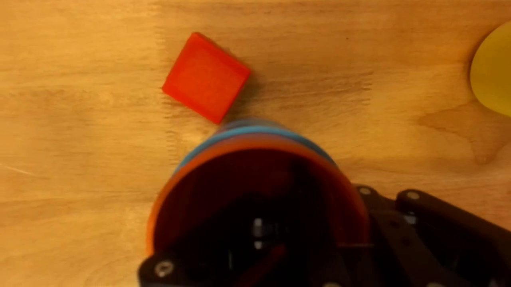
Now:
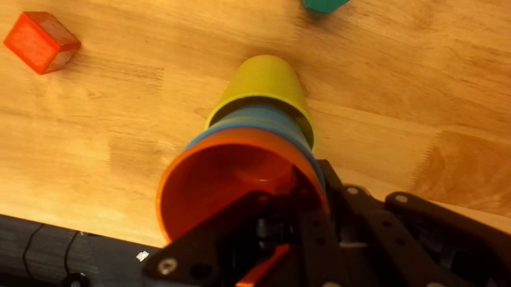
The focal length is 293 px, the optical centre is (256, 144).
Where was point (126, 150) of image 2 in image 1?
hidden
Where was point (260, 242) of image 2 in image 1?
on the gripper
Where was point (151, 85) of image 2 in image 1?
[354, 102]
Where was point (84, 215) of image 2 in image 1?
out of view
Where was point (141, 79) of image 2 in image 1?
[339, 97]
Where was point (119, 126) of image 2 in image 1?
hidden
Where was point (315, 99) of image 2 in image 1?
out of view
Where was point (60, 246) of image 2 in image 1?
out of view
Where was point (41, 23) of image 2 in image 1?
[216, 45]
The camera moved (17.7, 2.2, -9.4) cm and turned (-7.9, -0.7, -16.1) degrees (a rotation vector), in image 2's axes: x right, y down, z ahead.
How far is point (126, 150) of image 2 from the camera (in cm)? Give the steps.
In image 1: hidden, so can't triangulate
Depth ≈ 31.4 cm
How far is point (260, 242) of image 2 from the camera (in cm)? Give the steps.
In image 1: it moves with the camera, so can't triangulate
Depth ≈ 12.2 cm
